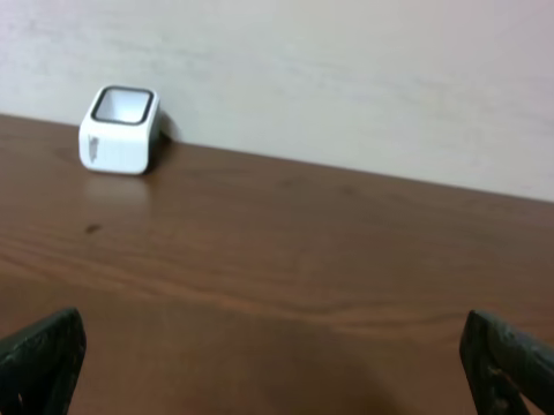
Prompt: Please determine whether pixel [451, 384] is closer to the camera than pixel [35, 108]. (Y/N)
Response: Y

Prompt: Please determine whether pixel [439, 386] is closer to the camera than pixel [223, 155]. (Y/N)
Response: Y

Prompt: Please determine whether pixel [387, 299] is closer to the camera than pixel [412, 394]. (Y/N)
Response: N

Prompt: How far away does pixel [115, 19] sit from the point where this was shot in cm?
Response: 52.9cm

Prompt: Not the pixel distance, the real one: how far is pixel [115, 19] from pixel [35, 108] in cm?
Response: 21.0cm

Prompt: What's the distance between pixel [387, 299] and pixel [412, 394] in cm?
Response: 9.8cm

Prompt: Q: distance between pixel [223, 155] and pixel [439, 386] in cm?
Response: 41.7cm

